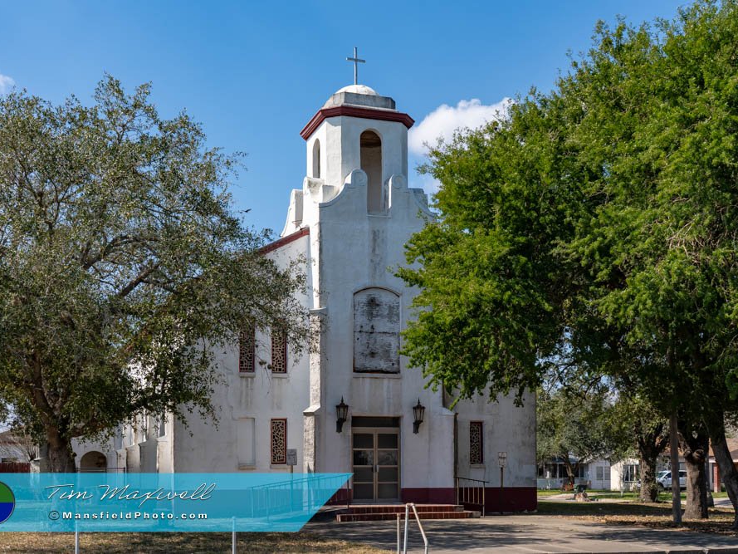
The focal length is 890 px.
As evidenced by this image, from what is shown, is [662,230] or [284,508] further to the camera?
[284,508]

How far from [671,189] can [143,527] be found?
45.7ft

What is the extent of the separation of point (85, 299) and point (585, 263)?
1047 centimetres

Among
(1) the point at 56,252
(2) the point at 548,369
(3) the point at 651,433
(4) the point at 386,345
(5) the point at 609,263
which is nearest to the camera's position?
(1) the point at 56,252

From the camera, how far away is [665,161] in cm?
1773

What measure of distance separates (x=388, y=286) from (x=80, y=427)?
419 inches

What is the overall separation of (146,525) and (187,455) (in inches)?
206

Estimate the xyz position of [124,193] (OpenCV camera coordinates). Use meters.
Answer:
(-4.81, -1.63, 17.35)

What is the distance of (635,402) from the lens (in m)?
30.9

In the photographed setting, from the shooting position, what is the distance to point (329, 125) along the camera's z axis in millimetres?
28844

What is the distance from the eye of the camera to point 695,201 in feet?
57.5

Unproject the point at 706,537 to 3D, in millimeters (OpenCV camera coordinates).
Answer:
(7675, 5922, 20270)

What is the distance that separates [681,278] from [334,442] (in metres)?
12.4

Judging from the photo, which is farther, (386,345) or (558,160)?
(386,345)

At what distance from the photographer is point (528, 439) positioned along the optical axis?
1201 inches

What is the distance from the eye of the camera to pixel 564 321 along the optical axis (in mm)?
21540

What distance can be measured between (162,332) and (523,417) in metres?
15.9

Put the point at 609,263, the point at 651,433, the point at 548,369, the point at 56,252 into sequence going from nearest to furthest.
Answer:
the point at 56,252 → the point at 609,263 → the point at 548,369 → the point at 651,433

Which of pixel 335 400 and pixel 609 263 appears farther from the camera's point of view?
pixel 335 400

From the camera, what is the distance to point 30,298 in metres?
15.8

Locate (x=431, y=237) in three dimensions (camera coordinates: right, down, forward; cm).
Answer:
(155, -97, 2212)

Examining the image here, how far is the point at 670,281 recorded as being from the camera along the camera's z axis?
17494 millimetres

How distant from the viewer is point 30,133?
17.7 m
